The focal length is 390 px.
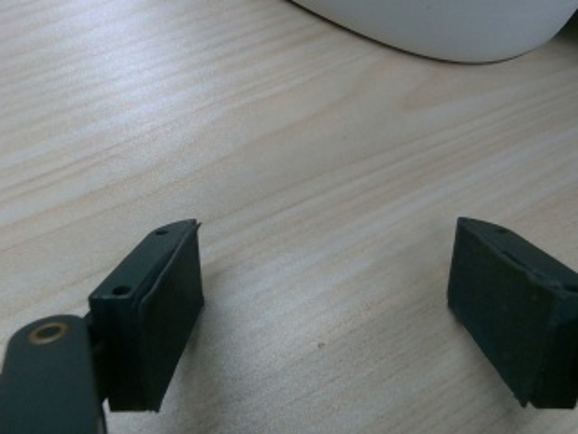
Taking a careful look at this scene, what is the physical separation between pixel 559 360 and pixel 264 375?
0.213 feet

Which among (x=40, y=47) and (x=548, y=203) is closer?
(x=548, y=203)

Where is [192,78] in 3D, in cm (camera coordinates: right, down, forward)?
(-3.8, -5.4, 15.3)

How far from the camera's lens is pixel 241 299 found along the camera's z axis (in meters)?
0.109

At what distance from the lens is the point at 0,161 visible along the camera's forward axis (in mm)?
132

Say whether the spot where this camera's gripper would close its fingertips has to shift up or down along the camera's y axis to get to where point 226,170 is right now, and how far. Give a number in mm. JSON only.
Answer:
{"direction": "up", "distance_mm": 23}

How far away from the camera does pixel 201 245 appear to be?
117 mm

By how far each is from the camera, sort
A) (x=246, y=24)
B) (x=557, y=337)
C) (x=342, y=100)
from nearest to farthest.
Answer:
(x=557, y=337) → (x=342, y=100) → (x=246, y=24)

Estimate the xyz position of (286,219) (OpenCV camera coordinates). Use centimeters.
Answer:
(-0.1, 0.1, 12.2)

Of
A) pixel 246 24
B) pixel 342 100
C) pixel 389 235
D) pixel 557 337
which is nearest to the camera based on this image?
pixel 557 337

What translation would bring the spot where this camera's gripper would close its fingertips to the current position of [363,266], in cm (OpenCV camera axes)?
(1.0, 0.7, 0.1)

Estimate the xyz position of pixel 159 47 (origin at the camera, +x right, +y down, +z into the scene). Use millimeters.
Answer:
(-53, -70, 162)

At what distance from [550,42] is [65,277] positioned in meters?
0.207

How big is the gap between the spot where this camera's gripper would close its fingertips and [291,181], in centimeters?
2.7

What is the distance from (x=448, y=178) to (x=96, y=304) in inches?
4.37

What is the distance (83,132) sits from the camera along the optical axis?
0.138 m

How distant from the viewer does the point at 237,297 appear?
109 mm

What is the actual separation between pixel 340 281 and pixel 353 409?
33 mm

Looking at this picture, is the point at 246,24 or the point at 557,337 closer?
the point at 557,337

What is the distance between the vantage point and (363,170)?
131 millimetres

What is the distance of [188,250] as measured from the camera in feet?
0.271

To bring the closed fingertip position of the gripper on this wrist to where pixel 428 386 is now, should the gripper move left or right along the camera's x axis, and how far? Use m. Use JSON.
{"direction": "right", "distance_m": 0.023}

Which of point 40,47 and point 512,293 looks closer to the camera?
point 512,293

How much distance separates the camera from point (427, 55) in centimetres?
15.6

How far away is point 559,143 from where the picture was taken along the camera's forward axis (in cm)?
13.7

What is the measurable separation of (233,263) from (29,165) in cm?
7.8

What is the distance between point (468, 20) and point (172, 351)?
14.6 cm
